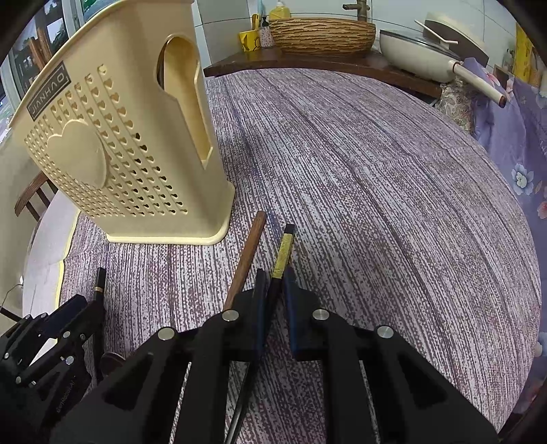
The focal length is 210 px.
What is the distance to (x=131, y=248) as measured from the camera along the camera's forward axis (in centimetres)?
15.3

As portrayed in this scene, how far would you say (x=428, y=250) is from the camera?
0.125 meters

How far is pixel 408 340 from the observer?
94mm

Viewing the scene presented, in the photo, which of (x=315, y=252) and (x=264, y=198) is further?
(x=264, y=198)

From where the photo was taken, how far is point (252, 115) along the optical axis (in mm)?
258

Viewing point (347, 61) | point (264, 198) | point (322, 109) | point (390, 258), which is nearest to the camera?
point (390, 258)

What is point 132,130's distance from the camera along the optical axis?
0.069 m

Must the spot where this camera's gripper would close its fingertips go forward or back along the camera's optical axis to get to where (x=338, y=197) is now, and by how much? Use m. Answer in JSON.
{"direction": "forward", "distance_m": 0.033}

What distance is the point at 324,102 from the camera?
26.8cm

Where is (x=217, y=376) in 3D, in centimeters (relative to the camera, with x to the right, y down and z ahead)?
(-1.6, 4.5, 4.7)

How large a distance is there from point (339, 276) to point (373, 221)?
0.051 meters

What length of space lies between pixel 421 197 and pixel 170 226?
0.207 metres

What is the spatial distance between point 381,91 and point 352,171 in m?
0.269

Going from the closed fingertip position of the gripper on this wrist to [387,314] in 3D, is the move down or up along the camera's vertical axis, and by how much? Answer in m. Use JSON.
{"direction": "down", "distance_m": 0.021}

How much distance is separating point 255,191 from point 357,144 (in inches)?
4.80

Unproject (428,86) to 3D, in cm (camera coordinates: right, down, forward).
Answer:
(44.6, -38.8, 38.2)

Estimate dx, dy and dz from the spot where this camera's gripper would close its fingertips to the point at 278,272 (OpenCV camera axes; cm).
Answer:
(0.2, -0.5, -0.2)

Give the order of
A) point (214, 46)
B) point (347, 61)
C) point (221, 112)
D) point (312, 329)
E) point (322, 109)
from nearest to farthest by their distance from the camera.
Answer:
point (312, 329) < point (322, 109) < point (221, 112) < point (347, 61) < point (214, 46)

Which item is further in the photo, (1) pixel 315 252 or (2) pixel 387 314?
(1) pixel 315 252

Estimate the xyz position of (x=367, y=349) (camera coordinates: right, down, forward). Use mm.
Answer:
(35, 47, 61)

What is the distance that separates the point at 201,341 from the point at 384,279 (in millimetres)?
113

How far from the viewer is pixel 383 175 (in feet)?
0.565

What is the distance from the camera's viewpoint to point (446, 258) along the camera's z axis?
119mm

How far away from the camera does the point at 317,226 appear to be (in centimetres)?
14.9

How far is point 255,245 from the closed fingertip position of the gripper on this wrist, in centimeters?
2.7

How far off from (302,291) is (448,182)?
7.76 inches

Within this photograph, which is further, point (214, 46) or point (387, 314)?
point (214, 46)
